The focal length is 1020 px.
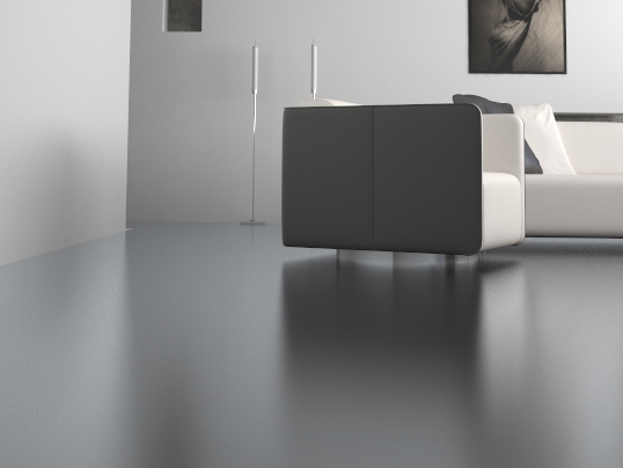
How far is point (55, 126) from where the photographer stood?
15.2 ft

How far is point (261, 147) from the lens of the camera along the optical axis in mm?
7884

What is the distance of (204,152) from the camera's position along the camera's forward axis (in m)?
7.88

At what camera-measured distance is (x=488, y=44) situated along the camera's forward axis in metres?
7.84

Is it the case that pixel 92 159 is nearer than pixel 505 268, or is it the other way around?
pixel 505 268

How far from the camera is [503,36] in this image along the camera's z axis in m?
7.83

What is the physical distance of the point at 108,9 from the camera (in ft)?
18.8

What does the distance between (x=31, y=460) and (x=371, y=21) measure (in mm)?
6873

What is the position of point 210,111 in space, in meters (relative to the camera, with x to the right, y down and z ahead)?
(-0.79, -0.95, 7.87)

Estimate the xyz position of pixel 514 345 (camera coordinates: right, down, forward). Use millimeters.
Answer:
(427, 230, 2239)

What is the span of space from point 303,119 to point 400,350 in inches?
95.4

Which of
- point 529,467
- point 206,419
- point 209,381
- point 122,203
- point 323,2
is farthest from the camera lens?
point 323,2

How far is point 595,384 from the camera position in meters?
1.84

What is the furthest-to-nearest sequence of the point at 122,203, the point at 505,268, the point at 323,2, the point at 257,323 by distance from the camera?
the point at 323,2, the point at 122,203, the point at 505,268, the point at 257,323

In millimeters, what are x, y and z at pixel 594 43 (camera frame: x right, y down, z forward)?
(2177, -1464, 7839)

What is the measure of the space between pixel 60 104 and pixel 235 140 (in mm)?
3217

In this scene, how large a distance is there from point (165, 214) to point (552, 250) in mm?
3545

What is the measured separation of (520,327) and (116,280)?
146 centimetres

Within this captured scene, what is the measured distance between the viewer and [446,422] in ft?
5.03

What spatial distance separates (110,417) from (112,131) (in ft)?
15.3

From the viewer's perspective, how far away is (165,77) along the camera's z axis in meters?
7.85

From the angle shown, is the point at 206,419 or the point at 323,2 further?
the point at 323,2
